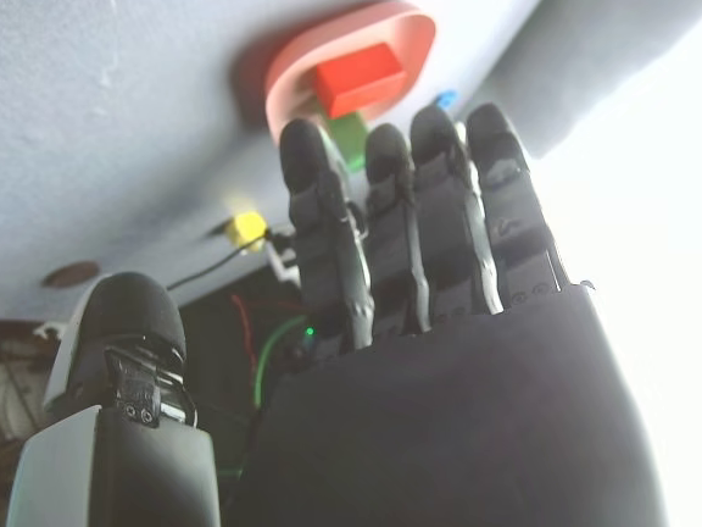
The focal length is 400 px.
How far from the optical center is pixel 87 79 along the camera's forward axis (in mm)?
210

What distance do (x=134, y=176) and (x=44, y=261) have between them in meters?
0.134

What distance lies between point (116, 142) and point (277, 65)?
4.46 inches

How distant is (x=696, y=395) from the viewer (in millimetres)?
551

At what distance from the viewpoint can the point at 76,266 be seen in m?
0.408

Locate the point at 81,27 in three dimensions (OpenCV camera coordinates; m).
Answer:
(-0.116, -0.102, 0.182)

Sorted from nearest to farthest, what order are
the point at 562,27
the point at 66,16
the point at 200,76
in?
the point at 66,16 < the point at 200,76 < the point at 562,27

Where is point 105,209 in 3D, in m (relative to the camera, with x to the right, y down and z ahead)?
(-0.196, -0.043, 0.338)

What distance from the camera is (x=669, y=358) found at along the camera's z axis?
572 mm

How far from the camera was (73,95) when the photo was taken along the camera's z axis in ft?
0.708

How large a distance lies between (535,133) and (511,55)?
0.310 feet

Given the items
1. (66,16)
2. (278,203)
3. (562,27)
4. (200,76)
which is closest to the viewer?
(66,16)

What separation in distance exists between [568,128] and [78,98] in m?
0.446

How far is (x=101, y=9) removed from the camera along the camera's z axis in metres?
0.179

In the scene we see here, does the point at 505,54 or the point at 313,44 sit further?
the point at 505,54

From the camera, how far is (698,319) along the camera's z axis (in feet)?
1.765

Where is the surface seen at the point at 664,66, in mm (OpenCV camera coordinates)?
(265, -167, 319)

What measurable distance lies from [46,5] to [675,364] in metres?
0.777

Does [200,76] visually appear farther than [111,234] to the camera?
No

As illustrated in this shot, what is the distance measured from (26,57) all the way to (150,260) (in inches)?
13.37

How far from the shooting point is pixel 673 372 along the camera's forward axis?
0.570 m

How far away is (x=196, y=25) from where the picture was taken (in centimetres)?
21.1

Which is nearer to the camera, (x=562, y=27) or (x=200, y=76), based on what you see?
(x=200, y=76)
